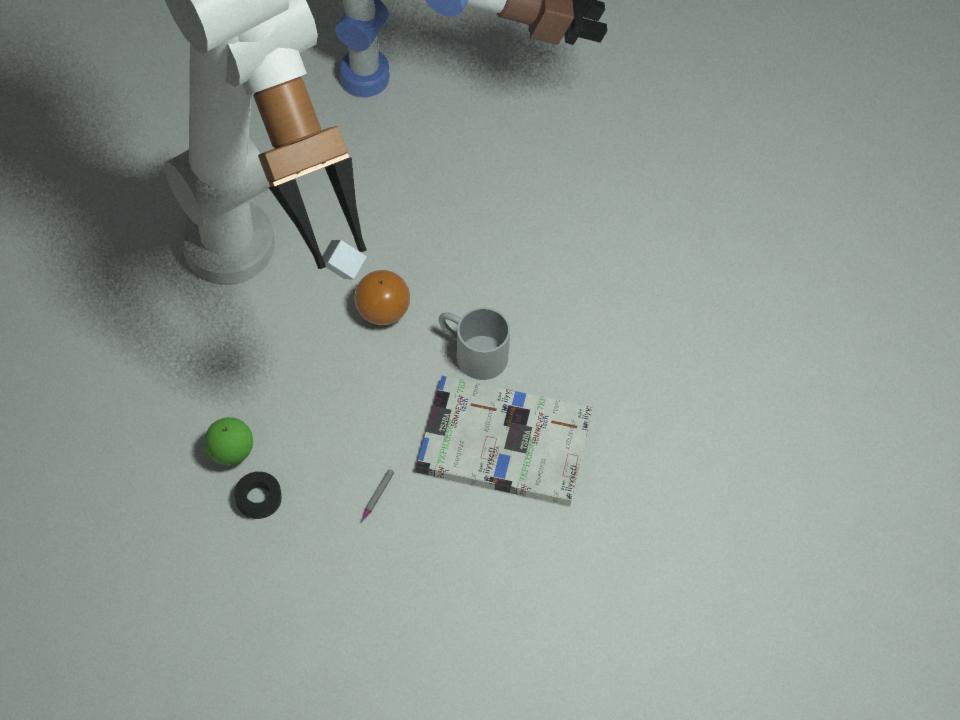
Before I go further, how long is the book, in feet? 0.7
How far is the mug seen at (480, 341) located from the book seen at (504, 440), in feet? 0.6
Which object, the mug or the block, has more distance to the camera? mug
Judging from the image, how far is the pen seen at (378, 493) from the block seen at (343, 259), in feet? 1.3
